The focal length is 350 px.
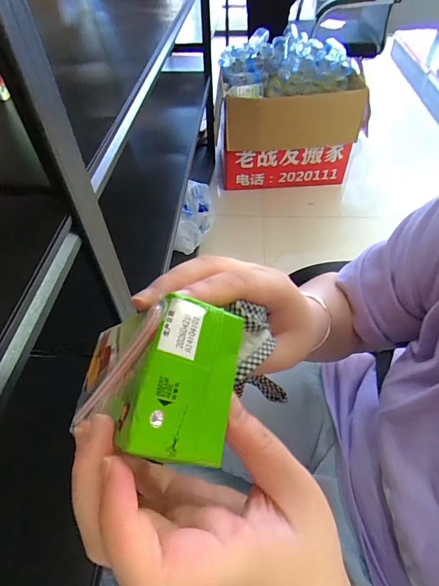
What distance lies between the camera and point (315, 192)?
5.680 ft

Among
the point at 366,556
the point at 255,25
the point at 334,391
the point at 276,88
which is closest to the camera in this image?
the point at 366,556

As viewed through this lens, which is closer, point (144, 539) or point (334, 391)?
point (144, 539)

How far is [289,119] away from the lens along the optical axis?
146.1 centimetres

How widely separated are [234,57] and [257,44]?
11.4 cm

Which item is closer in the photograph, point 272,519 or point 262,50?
point 272,519

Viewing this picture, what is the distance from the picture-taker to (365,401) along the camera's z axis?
408mm

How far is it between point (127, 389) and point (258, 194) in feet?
5.545

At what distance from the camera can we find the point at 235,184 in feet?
5.550

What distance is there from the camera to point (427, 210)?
0.272 meters

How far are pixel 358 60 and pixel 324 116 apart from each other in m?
0.479

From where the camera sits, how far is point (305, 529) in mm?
140

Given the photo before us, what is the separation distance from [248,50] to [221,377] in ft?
5.936

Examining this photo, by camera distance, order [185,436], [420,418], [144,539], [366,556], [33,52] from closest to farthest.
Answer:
1. [144,539]
2. [185,436]
3. [420,418]
4. [33,52]
5. [366,556]

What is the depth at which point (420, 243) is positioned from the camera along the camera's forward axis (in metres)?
0.267

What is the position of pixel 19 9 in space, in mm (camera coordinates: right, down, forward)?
(-150, -212, 261)

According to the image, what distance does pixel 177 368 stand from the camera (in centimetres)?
13.7

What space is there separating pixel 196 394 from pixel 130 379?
0.028 metres

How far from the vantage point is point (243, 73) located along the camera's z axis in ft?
5.289

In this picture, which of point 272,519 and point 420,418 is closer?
point 272,519

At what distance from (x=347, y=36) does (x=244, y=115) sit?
2.456ft

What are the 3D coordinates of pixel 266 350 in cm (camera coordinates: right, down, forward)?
(2.5, 3.0, 18.2)

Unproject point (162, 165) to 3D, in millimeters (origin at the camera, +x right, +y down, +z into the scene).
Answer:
(-182, -413, 1124)
